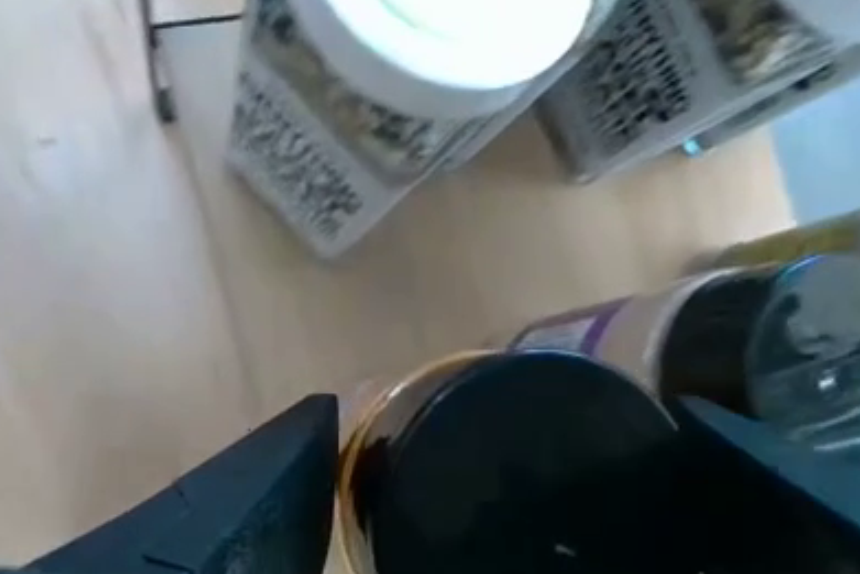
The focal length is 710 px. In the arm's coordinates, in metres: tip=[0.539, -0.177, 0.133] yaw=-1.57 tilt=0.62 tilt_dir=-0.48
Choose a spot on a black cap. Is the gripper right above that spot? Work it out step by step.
Black cap: at (526, 509)
Where the gripper would land: (508, 422)
Gap right in the image ≈ -0.007 m (measured parallel to the ground, though from here the point appears right of the landing spot)
Gap up in the image ≈ -0.011 m
Image right, in the arm's axes = (cos(yaw), sin(yaw)) = (cos(-1.57), sin(-1.57)) = (0.001, -1.000)
Image up, in the arm's axes = (-sin(yaw), cos(yaw)) = (1.000, 0.001)
Move = gap right × image right + gap up × image up = -0.007 × (0.001, -1.000) + (-0.011) × (1.000, 0.001) = (-0.011, 0.007) m
New position = tip + move = (0.539, -0.177) + (-0.011, 0.007) = (0.528, -0.170) m
Distance to move = √((-0.011)² + 0.007²) = 0.013 m
Lined up (within 0.02 m)? 0.013 < 0.02, so yes
